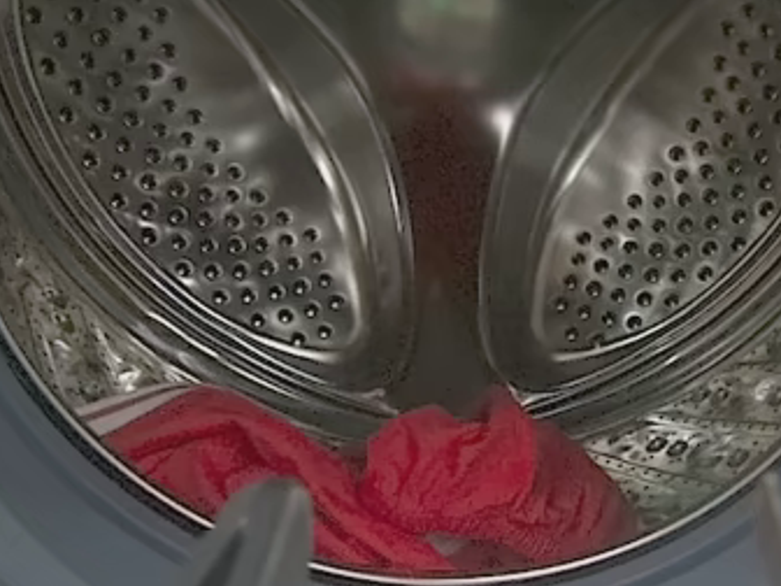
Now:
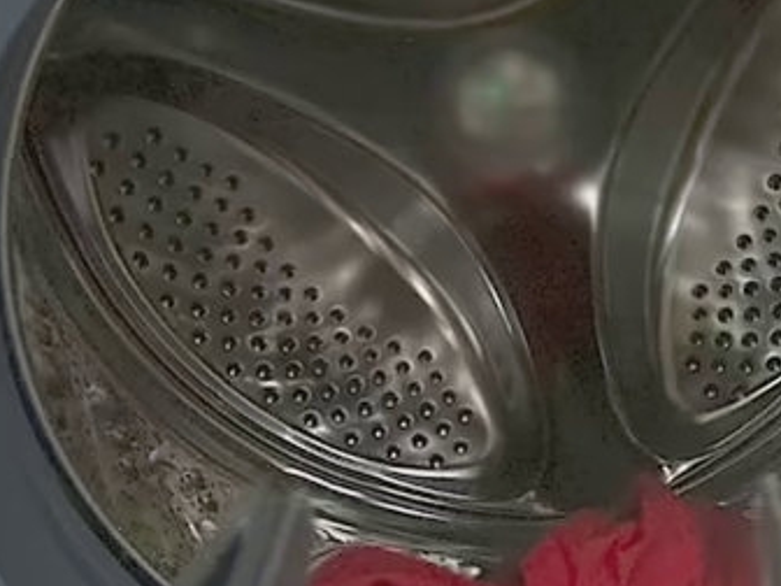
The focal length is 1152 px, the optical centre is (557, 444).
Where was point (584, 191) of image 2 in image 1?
[499, 116]
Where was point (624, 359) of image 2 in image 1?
[499, 284]
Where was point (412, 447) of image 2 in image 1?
[277, 320]
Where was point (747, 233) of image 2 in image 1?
[638, 195]
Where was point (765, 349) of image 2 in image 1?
[629, 307]
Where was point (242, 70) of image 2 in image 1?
out of view
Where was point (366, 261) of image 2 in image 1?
[274, 128]
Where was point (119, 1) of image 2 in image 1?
out of view
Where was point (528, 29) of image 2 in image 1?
out of view
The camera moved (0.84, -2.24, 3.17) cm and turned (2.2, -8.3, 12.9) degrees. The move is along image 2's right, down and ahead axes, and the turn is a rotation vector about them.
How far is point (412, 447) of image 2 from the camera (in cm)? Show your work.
Same point in image 1: (277, 320)
Lens distortion: small
Corrected for the turn = (277, 320) rotated by (-2.2, 8.3, -12.9) degrees = (433, 412)
Disparity in y = 412 − 447 = -35 px
Pixels from centre = 412 − 444 = -32 px
Depth = (focal length × move down − pixels from centre × move ahead) / disparity = (1152 × (-2.24) − (-32) × 3.17) / (-35) = (-2580.48 − (-101.44)) / (-35) = -2479.04 / (-35) = 70.8 cm
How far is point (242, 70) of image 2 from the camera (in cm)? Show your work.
Same point in image 1: out of view, so can't triangulate
Depth by eye ≈ 59.1 cm
